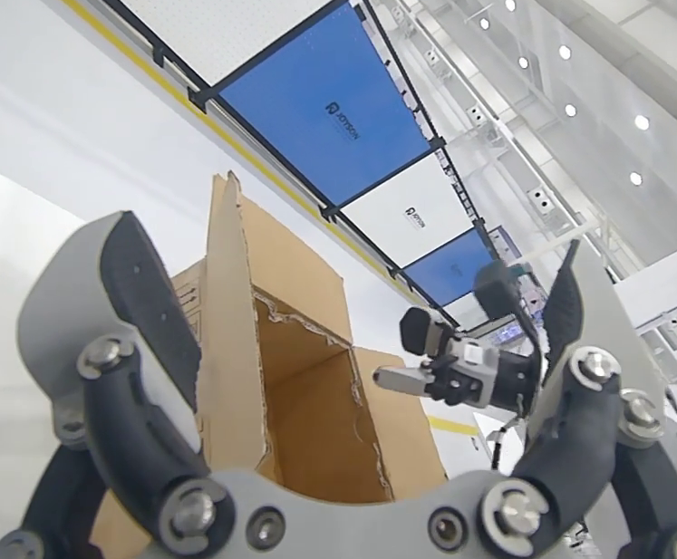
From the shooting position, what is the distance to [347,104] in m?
2.719

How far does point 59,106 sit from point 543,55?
9.945 meters

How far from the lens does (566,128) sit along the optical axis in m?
9.050

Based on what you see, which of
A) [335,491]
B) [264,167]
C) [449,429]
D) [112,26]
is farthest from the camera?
[449,429]

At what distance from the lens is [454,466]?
10.895 feet

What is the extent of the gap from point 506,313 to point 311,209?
301.3 centimetres

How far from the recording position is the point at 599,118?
26.775 ft

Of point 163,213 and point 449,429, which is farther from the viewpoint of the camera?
point 449,429

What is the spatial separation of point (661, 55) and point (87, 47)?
8.352 metres

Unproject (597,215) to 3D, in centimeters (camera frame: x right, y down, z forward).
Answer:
(530.7, -129.5, 848.3)

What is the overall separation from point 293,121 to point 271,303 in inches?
96.64

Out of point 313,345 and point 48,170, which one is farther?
point 48,170

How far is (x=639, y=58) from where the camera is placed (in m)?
7.010

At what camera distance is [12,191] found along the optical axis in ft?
1.521

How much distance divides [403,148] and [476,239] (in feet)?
5.697

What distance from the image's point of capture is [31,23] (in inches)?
57.77

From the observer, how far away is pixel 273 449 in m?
0.658

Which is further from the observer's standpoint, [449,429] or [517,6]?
[517,6]

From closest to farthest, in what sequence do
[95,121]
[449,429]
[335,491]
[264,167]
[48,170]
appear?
[335,491] < [48,170] < [95,121] < [264,167] < [449,429]

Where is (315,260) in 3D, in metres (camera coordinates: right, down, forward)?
(-0.033, -0.030, 0.663)

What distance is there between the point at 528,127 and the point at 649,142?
2513 millimetres

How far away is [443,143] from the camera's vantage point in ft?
10.673

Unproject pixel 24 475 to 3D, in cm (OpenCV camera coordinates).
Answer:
(-25.5, 15.8, 36.7)
